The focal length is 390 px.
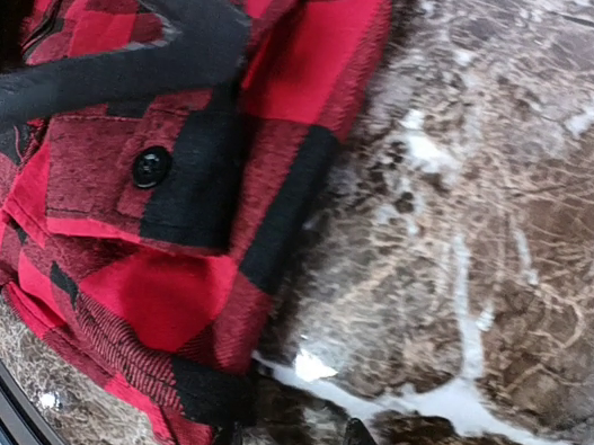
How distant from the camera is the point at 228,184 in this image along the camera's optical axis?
0.321 feet

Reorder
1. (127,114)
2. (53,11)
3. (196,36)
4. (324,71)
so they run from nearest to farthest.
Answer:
1. (196,36)
2. (324,71)
3. (127,114)
4. (53,11)

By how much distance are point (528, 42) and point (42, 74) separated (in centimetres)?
11.9

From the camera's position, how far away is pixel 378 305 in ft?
0.316

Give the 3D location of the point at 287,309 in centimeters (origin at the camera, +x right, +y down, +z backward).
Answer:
(-0.2, 2.4, -10.5)

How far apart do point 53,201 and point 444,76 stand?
0.128 metres

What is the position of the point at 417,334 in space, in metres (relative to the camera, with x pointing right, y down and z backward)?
(0.031, 0.028, -0.092)

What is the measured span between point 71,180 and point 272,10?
0.268ft

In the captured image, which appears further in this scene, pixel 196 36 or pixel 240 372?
pixel 240 372

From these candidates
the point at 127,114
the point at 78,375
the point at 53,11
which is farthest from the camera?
the point at 53,11

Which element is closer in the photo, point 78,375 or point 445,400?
point 445,400

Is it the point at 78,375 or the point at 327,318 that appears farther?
the point at 78,375

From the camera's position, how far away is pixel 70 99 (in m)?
0.064

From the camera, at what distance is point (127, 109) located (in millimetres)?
115

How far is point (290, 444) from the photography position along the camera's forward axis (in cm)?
10.0

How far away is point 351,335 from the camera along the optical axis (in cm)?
9.8

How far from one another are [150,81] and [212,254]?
0.150 ft

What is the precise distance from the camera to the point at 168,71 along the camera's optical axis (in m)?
0.072

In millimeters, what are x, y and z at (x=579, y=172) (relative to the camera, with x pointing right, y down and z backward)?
(73, -14, -81)

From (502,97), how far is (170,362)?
0.362ft

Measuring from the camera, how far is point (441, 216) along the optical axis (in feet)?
0.306

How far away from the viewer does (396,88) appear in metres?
0.101

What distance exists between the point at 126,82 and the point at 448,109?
0.079 m
